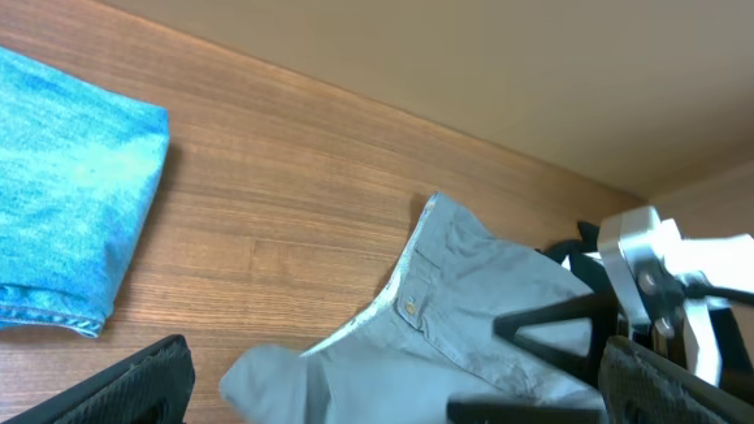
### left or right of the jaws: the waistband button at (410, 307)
right

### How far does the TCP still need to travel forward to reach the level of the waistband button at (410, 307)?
344 millimetres

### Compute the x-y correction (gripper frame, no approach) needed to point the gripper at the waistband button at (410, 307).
right 13 millimetres, down 268 millimetres

